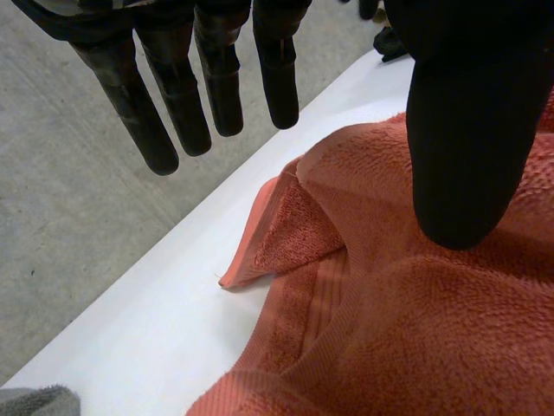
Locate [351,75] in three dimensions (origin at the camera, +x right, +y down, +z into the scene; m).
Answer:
(0.160, -0.292, 0.733)

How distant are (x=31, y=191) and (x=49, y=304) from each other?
0.597ft

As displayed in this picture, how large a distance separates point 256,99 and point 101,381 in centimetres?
58.4

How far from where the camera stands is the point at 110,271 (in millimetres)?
588

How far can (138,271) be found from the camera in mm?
548

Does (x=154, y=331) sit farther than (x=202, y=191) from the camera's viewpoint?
No

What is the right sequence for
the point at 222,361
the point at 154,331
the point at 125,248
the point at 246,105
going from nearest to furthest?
the point at 222,361
the point at 154,331
the point at 125,248
the point at 246,105

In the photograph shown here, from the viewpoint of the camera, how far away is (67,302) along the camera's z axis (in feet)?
1.823

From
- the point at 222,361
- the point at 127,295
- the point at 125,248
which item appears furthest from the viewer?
the point at 125,248

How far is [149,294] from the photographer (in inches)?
16.80

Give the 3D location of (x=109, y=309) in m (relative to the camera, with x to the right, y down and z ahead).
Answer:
(-0.240, 0.141, 0.481)

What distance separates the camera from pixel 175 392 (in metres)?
0.239

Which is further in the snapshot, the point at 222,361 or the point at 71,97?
the point at 71,97

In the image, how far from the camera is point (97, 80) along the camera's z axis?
0.568m

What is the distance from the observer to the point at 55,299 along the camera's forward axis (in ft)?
1.792

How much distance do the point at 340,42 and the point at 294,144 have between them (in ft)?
1.409

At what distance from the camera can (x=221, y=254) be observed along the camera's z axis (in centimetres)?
38.2

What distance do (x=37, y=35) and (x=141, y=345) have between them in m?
0.509

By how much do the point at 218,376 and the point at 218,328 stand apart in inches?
1.91

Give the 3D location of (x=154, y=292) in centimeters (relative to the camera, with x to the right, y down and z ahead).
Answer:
(-15.3, 10.1, 41.9)

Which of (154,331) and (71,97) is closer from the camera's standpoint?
(154,331)

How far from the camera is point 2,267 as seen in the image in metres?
0.510

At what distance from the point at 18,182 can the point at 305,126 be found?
0.475 metres
